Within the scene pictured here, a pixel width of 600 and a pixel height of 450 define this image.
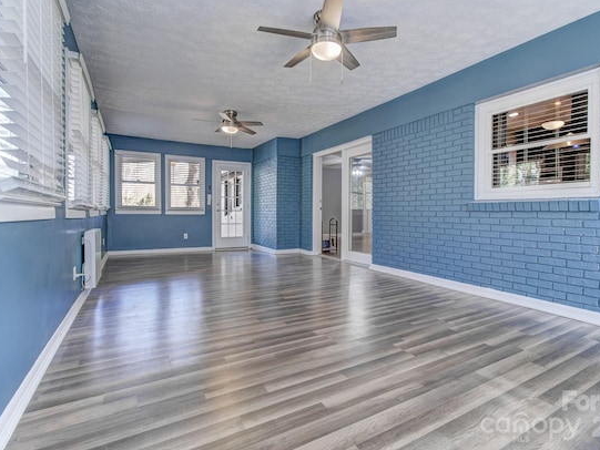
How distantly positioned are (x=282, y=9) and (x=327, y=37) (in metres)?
0.53

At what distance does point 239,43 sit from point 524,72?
2932 mm

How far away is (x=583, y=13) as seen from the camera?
2.71m

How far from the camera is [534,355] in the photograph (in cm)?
215

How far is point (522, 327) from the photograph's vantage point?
2.67 m

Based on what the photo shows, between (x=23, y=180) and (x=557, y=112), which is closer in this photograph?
(x=23, y=180)

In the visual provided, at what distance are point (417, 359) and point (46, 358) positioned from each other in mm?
2323

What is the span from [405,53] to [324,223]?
264 inches

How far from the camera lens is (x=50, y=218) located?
2.26m

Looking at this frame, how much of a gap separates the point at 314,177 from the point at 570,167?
5034mm

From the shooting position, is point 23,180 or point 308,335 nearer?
point 23,180

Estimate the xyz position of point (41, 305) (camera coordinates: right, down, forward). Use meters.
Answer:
(-1.56, 0.49, 2.13)

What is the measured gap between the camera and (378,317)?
9.78 feet

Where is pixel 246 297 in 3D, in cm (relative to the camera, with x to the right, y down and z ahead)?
(-59, 81, 378)

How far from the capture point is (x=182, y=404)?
1.70 meters

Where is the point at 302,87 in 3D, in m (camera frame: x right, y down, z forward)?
(0.04, -1.90, 4.55)

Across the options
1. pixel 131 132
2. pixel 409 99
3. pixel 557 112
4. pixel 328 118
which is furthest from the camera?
pixel 131 132

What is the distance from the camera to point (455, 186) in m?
4.00

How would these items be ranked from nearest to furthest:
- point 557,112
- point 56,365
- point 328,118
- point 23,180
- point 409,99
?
point 23,180 < point 56,365 < point 557,112 < point 409,99 < point 328,118

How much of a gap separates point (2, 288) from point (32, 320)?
1.80ft

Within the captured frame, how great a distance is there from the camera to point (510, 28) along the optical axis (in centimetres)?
297

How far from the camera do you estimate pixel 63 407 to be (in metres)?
1.70

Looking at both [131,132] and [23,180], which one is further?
[131,132]
